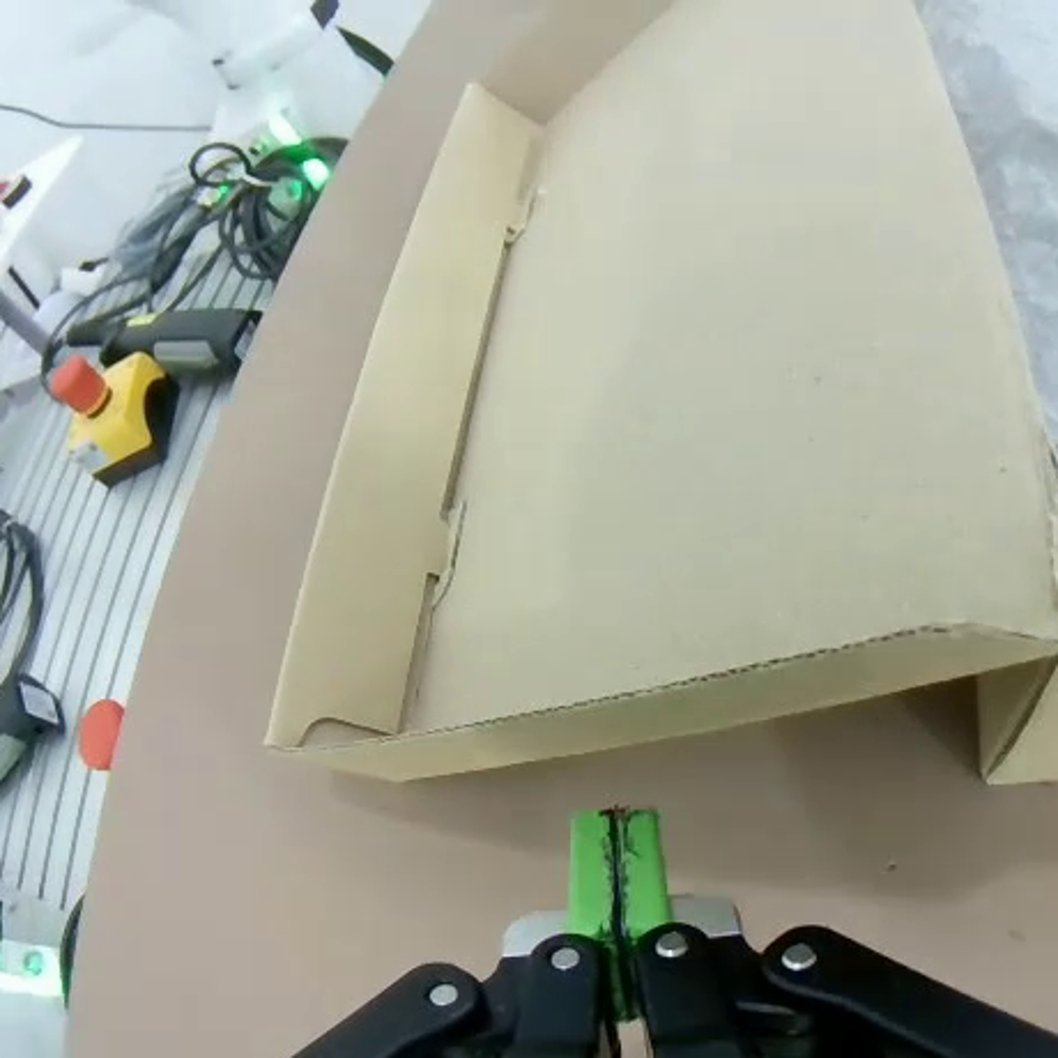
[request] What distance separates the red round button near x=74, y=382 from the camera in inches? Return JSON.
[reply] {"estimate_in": 20.9}
